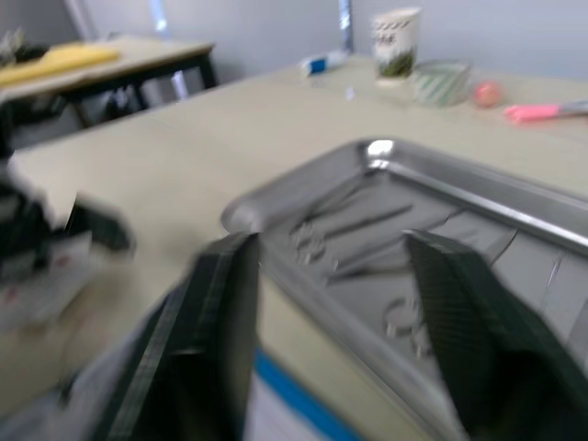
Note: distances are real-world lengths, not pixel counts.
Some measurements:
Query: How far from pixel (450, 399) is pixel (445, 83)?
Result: Around 510 mm.
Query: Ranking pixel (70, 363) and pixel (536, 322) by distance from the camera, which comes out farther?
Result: The farther one is pixel (70, 363).
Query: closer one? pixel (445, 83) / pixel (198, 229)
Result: Pixel (198, 229) sits closer.
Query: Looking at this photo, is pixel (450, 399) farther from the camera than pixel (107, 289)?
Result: no
